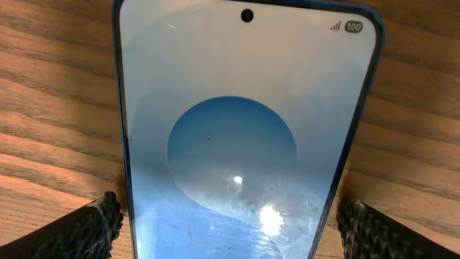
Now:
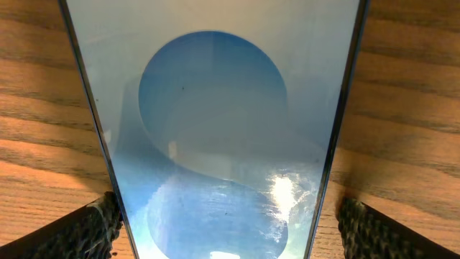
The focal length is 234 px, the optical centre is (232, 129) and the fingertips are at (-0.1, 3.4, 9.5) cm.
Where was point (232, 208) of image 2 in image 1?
[236, 244]
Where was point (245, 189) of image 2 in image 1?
[250, 228]
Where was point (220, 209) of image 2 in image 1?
[224, 243]
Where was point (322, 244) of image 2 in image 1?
out of view
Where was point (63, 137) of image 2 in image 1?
[89, 164]
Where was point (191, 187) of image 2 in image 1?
[201, 221]
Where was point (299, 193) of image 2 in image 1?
[297, 235]
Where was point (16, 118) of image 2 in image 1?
[49, 144]
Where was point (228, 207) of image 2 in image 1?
[232, 242]
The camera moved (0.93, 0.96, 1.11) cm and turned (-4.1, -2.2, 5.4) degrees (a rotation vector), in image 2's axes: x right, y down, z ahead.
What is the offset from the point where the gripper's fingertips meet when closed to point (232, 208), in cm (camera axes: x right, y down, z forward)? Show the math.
In image 1: (236, 244)
Lens distortion: small
Without the rotation = (236, 244) rotated by (4.1, 2.2, -5.4) degrees = (254, 223)
Shift in x = 254 - 232 = 22 px
Pixels from centre = 254 - 232 = 22 px
Depth = (focal length * move right - pixels from centre * move ahead) / shift = (234 * 0.93 - 22 * 1.11) / 22 = (217.62 - 24.42) / 22 = 193.2 / 22 = 8.8 cm
Right of the camera = (x - centre x) * depth / focal length = (232 - 232) * 8.8 / 234 = 0.0 cm
Down from the camera = (y - centre y) * depth / focal length = (208 - 129) * 8.8 / 234 = 3.0 cm
Offset = (right, down, depth) - fingertips = (0.0, 3.0, 8.8) - (-0.1, 3.4, 9.5) = (0.1, -0.4, -0.7) cm
Between the fingers? yes
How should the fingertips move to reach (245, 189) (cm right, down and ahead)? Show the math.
In image 1: (250, 228)
Lens distortion: small
Without the rotation = (250, 228) rotated by (4.1, 2.2, -5.4) degrees = (267, 207)
Shift in x = 267 - 245 = 22 px
Pixels from centre = 267 - 232 = 35 px
Depth = (focal length * move right - pixels from centre * move ahead) / shift = (234 * 0.93 - 35 * 1.11) / 22 = (217.62 - 38.85) / 22 = 178.77 / 22 = 8.1 cm
Right of the camera = (x - centre x) * depth / focal length = (245 - 232) * 8.1 / 234 = 0.5 cm
Down from the camera = (y - centre y) * depth / focal length = (189 - 129) * 8.1 / 234 = 2.1 cm
Offset = (right, down, depth) - fingertips = (0.5, 2.1, 8.1) - (-0.1, 3.4, 9.5) = (0.6, -1.3, -1.4) cm
Between the fingers? maybe
